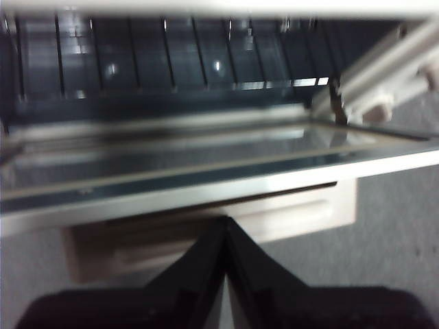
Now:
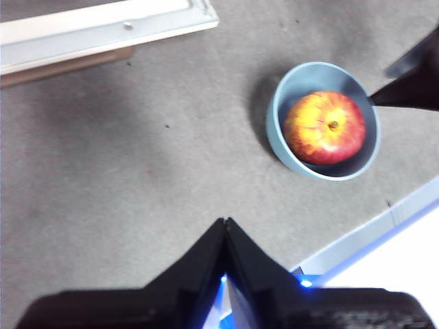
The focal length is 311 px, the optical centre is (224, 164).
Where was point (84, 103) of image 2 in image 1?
out of view
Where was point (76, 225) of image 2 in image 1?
out of view
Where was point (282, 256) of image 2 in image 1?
out of view
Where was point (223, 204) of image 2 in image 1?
out of view
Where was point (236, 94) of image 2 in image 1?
out of view
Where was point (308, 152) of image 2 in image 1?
out of view
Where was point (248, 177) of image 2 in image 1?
out of view
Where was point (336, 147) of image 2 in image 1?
out of view
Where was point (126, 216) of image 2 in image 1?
out of view
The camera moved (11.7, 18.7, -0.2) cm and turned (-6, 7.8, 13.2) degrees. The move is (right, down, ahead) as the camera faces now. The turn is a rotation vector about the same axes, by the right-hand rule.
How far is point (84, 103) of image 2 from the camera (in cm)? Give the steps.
Same point in image 1: out of view, so can't triangulate
Depth by eye ≈ 28.9 cm
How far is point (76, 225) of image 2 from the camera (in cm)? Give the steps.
Same point in image 1: out of view, so can't triangulate
Depth by eye ≈ 26.3 cm
